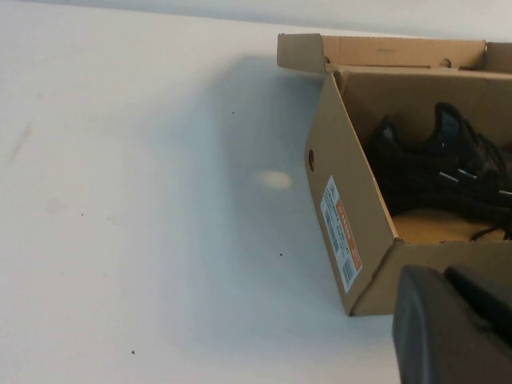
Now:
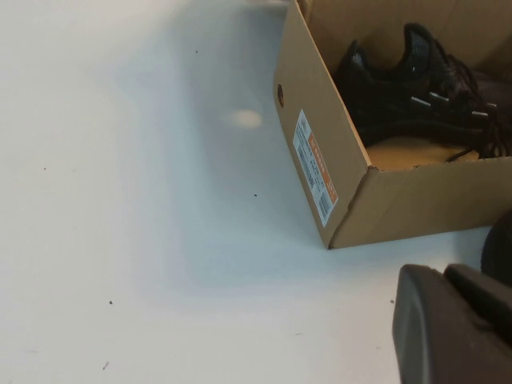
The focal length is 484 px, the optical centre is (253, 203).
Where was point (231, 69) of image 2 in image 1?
[265, 131]
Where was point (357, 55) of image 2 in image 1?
[388, 129]
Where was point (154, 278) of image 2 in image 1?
[174, 329]
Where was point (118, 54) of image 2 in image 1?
[160, 111]
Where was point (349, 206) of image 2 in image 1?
[373, 275]
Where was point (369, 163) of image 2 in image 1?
[395, 235]
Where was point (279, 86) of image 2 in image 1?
[311, 151]
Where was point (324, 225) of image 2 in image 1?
[346, 291]
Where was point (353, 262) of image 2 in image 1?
[373, 332]
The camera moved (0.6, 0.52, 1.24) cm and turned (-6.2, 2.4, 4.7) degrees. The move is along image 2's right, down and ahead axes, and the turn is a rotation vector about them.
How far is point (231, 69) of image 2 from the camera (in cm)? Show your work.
In image 1: (265, 131)
Lens distortion: small
With the camera's turn undone = (265, 131) rotated by (6.2, -2.4, -4.7) degrees = (237, 76)
Shift in y = 76 - 69 = 7 px, too small to triangulate
Depth ≈ 58.0 cm
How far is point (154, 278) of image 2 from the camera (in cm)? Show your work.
In image 1: (174, 329)
Lens distortion: small
With the camera's turn undone = (174, 329) rotated by (6.2, -2.4, -4.7) degrees = (163, 282)
Shift in x = 163 - 154 = 9 px, too small to triangulate
Depth ≈ 41.8 cm
